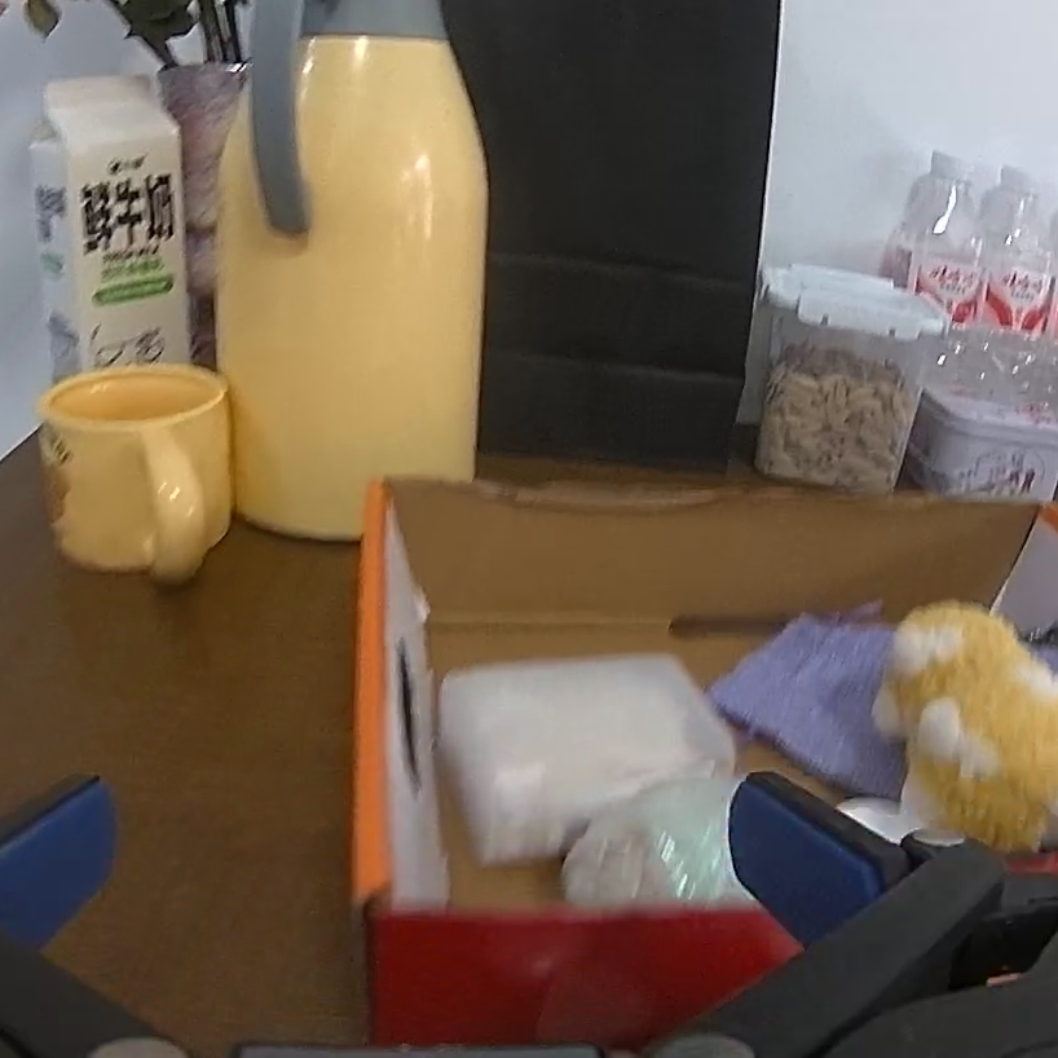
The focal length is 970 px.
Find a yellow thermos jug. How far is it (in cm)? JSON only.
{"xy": [347, 260], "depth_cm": 43.0}
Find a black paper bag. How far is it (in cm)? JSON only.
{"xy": [618, 197], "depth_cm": 54.2}
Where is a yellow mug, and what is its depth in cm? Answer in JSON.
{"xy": [139, 483], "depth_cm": 42.8}
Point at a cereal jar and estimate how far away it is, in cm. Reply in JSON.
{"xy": [840, 389], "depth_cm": 55.5}
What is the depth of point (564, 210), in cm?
55.2
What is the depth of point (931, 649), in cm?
29.3
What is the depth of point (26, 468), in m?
0.561
